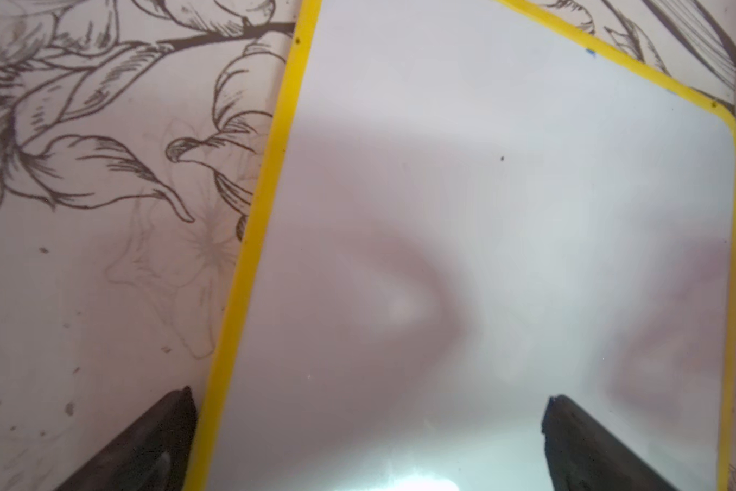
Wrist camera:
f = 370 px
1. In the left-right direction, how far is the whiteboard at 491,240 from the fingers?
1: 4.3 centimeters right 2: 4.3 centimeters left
1
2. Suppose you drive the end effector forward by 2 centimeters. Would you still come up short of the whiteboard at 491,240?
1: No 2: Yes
2
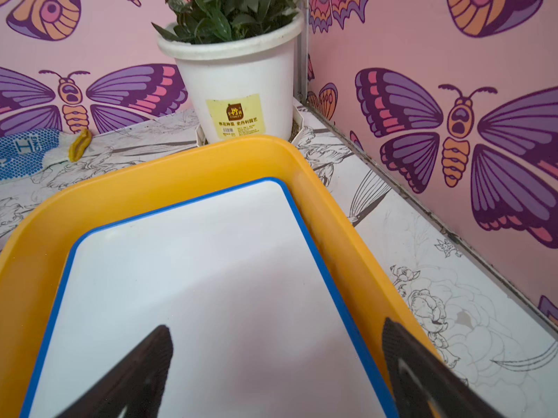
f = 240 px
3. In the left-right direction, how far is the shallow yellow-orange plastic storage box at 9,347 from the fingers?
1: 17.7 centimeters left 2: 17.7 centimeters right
1
